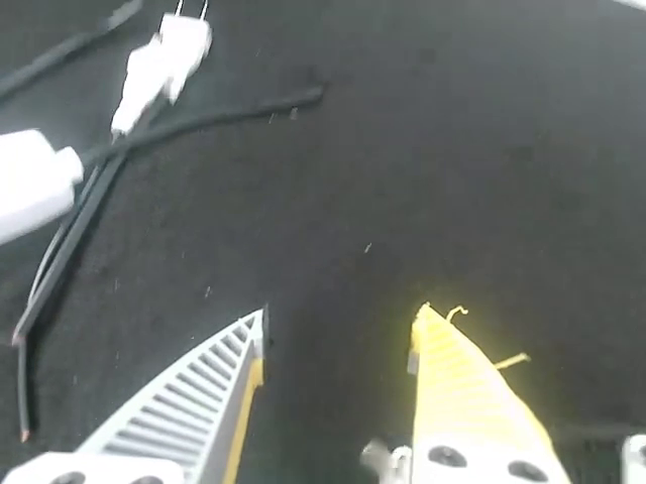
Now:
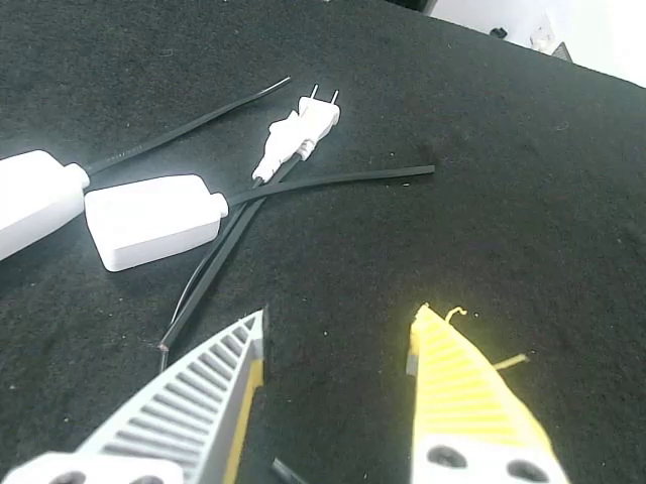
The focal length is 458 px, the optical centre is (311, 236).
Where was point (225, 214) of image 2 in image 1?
[79, 179]
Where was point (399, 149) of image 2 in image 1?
[282, 71]
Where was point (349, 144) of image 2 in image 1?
[224, 72]
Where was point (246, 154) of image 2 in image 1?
[100, 99]
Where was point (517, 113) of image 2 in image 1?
[410, 15]
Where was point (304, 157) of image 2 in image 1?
[171, 98]
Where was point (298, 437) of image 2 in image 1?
hidden
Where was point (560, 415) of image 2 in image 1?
hidden
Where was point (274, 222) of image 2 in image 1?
[141, 175]
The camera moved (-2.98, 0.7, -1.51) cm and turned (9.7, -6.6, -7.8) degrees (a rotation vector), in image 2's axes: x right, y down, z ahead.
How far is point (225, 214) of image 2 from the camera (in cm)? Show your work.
In image 1: (79, 179)
Lens distortion: small
Corrected for the turn = (79, 179) rotated by (-9.7, 6.6, 7.8) degrees = (148, 232)
Shift in x = 148 - 225 = -77 px
Pixels from centre = 148 - 311 = -163 px
Depth = (focal length * move right - pixels from centre * move ahead) / shift = (458 * (-2.98) - (-163) * (-1.51)) / (-77) = (-1364.84 - 246.13) / (-77) = -1610.97 / (-77) = 20.9 cm
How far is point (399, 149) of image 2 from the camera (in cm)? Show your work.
In image 1: (282, 71)
Lens distortion: small
Corrected for the turn = (282, 71) rotated by (-9.7, 6.6, 7.8) degrees = (351, 155)
Shift in x = 351 - 399 = -48 px
Pixels from centre = 351 - 311 = 40 px
Depth = (focal length * move right - pixels from centre * move ahead) / shift = (458 * (-2.98) - 40 * (-1.51)) / (-48) = (-1364.84 - (-60.4)) / (-48) = -1304.44 / (-48) = 27.2 cm
